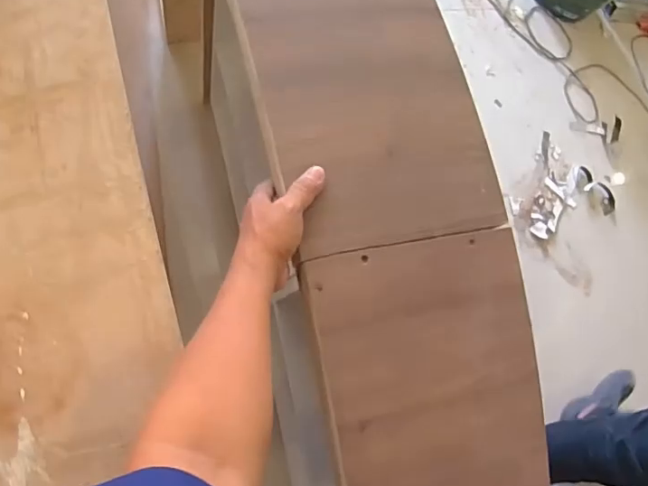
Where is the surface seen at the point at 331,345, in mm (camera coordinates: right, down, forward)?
(7, 100, 540)

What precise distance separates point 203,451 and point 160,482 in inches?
1.77

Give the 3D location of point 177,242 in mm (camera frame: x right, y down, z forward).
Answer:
(-340, -4, 1277)

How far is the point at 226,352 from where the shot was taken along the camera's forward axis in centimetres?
38.4

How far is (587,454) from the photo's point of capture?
85.6cm

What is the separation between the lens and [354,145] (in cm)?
57.1

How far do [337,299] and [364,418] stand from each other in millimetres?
122

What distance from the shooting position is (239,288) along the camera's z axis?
0.46 metres

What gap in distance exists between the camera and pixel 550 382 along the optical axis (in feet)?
4.34

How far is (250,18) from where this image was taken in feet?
1.86

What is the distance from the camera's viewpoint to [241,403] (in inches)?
14.39

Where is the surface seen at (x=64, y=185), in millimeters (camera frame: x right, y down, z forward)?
(-225, -57, 453)

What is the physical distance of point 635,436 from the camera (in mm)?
800

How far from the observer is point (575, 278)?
1415 millimetres
